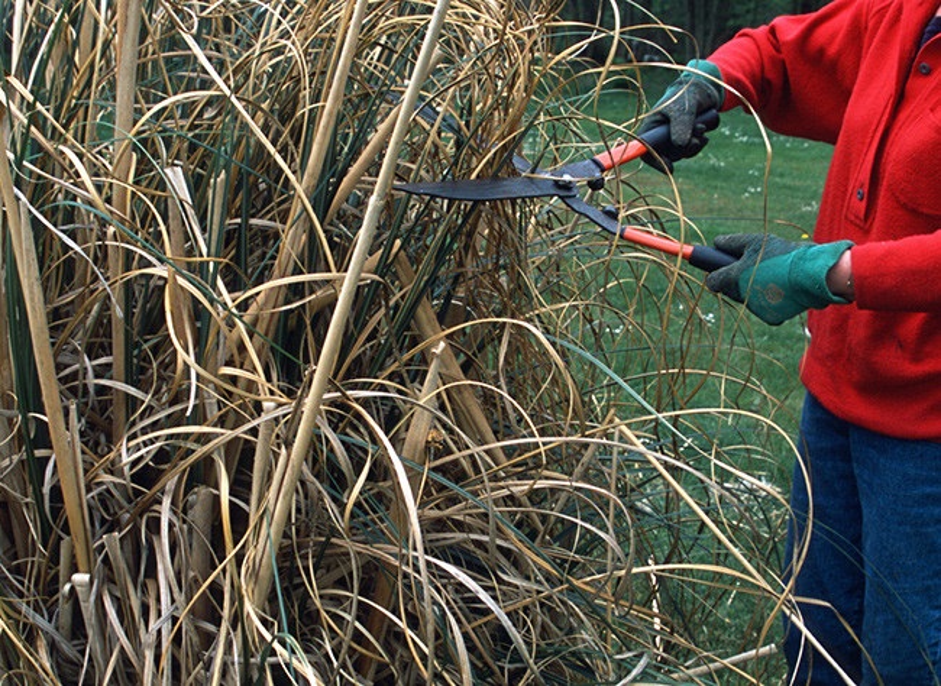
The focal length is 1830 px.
farther of the tan grass stalk @ x=452, y=372 and point x=896, y=466: point x=896, y=466
depth reading for the metal blade @ x=494, y=188 (centimeters): 242
camera range to the gardening glove @ x=776, y=274 (centimeters): 287
camera-to-shear handle grip @ x=649, y=142 distance (centimeters): 313
depth reading for the glove cuff @ x=818, y=272 (centimeters): 282
estimated depth of the hedge shears (centimeters): 274
sensor-to-point x=814, y=421 distance (centimeters): 323
